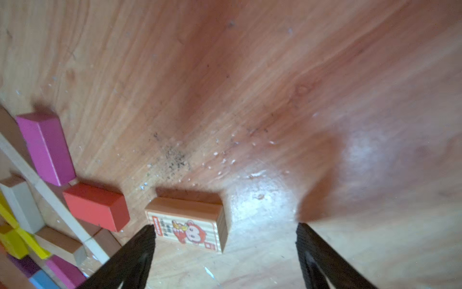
Prompt: in terms of distance from the camera, is the yellow block at (42, 253) farther or closer than the printed wood block at (186, 222)?
Response: farther

Prompt: From the camera's point of view, does the red block at (98, 206) need to move closer or farther to get to the yellow block at (42, 253)?
Response: farther

Prompt: The printed wood block at (186, 222) doesn't move. Which way, right or left, does the yellow block at (42, 253) need to travel in the image to reach it?
Response: right

